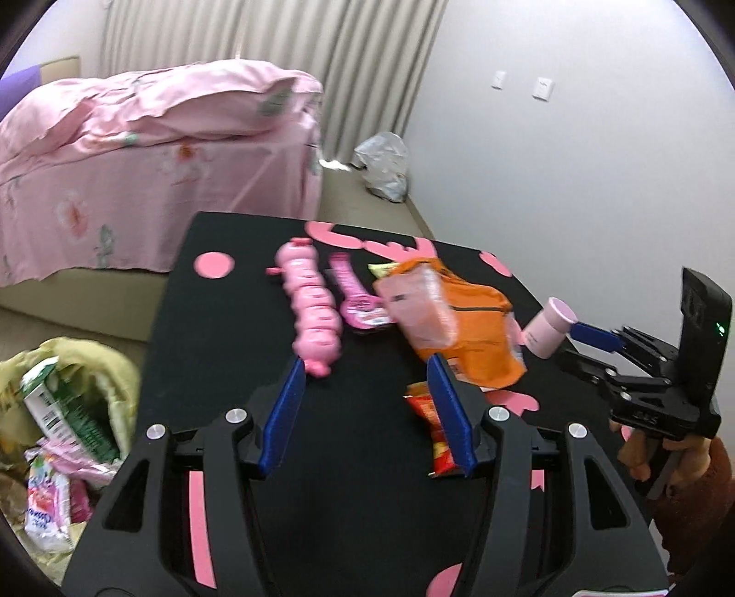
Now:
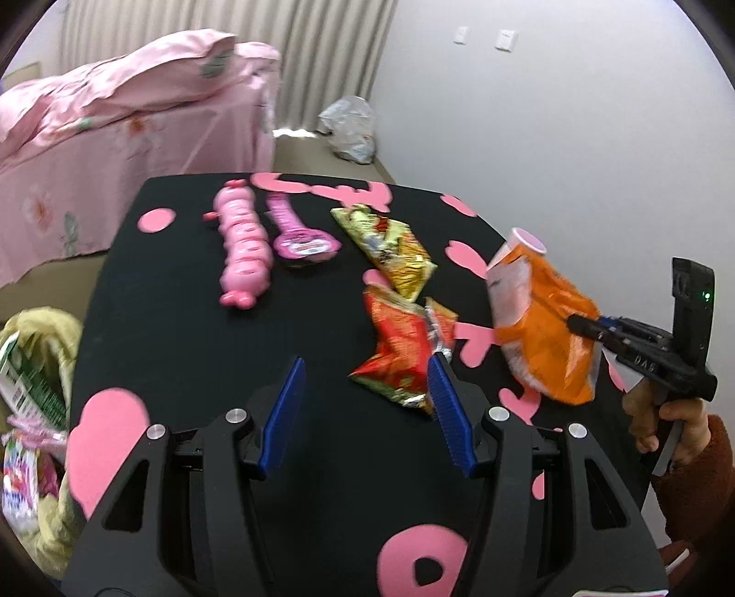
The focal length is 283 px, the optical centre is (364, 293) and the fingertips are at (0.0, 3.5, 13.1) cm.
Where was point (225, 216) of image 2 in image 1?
[290, 275]
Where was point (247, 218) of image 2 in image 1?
[314, 282]
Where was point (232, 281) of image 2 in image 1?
[306, 349]
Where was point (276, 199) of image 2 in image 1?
[338, 260]
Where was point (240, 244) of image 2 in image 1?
[310, 310]
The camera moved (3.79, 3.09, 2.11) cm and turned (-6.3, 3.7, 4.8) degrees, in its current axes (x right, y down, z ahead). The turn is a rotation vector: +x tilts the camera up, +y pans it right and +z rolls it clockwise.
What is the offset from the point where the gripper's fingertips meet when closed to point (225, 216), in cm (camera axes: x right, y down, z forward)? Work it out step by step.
Match in image 1: (290, 275)
Lens distortion: too large to triangulate
Estimated depth ≈ 21.9 cm
Right of the camera ≈ -12.1 cm
Down from the camera ≈ -6.6 cm
Offset = (right, down, depth) − fingertips = (-12.1, -6.6, 21.9) − (0.0, 3.5, 13.1) = (-12.1, -10.1, 8.8) cm
Between the fingers? no
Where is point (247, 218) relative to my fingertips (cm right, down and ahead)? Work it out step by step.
Match in image 1: (314, 282)
Lens distortion: too large to triangulate
Estimated depth ≈ 21.9 cm
Right of the camera ≈ -9.9 cm
Down from the camera ≈ -6.3 cm
Offset = (right, down, depth) − fingertips = (-9.9, -6.3, 21.9) − (0.0, 3.5, 13.1) = (-9.9, -9.8, 8.8) cm
Between the fingers? no
